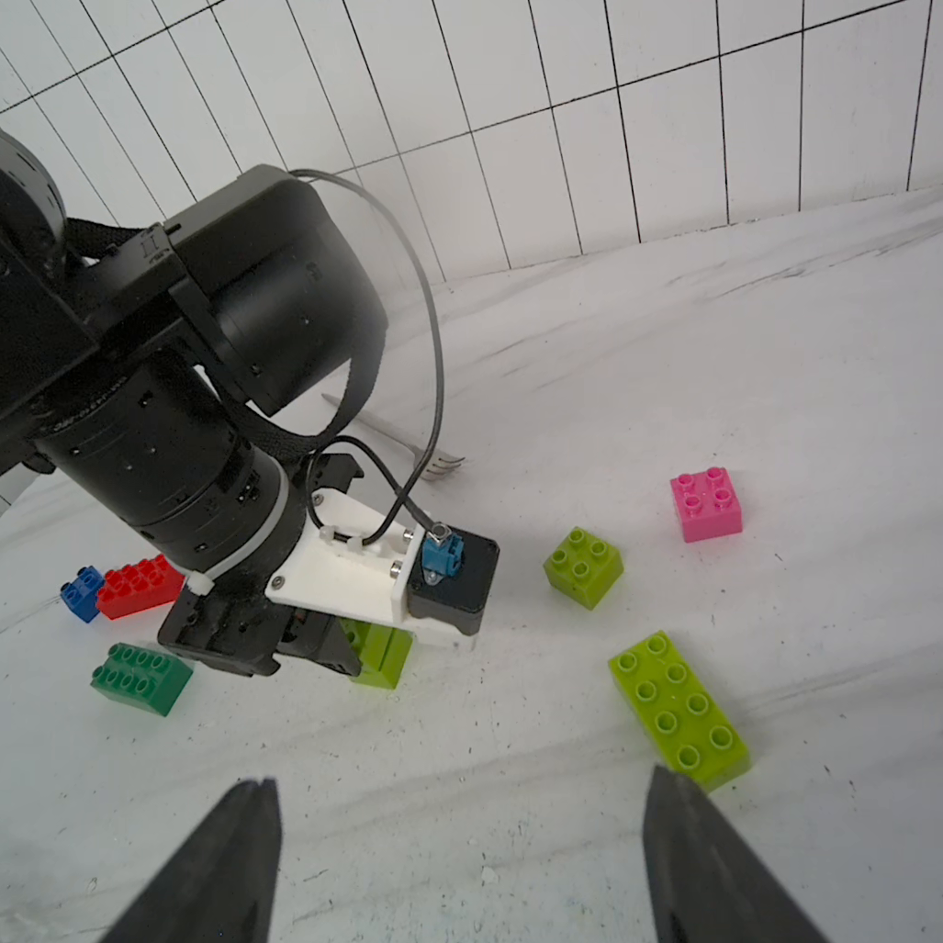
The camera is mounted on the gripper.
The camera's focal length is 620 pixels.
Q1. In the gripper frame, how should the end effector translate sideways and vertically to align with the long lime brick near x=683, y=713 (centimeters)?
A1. The gripper should go 10.1 centimeters to the right and 13.3 centimeters down.

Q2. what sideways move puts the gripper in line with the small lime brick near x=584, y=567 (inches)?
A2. Approximately 2.7 inches to the right.

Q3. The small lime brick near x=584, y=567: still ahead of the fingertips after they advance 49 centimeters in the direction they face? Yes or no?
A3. no

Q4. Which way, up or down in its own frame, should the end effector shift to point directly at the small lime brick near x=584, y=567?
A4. Go down.

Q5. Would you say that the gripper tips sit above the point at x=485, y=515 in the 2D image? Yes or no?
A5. No.

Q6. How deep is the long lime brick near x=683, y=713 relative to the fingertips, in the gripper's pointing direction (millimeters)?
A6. Estimated 140 millimeters.

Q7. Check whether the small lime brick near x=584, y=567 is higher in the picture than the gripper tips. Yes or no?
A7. Yes.

